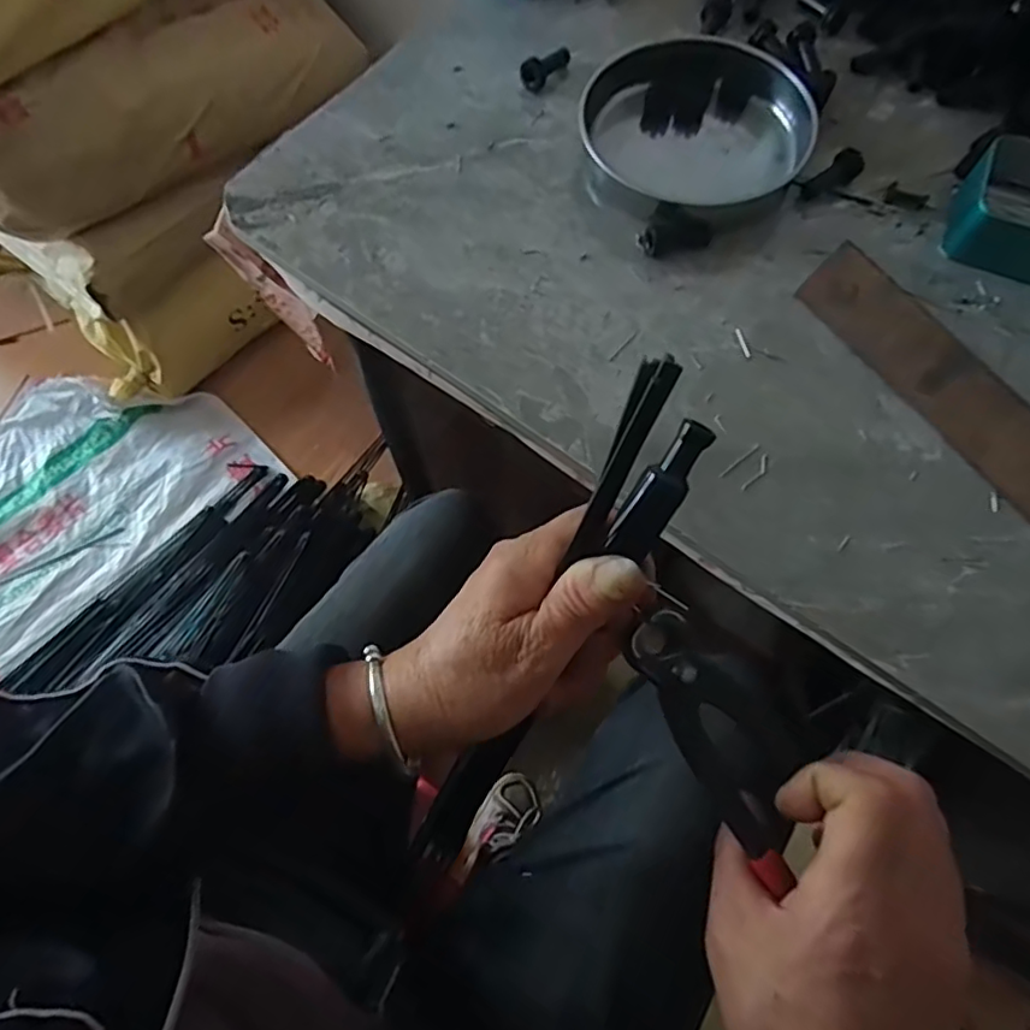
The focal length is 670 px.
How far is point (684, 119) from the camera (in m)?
0.410
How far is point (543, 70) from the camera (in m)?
0.442
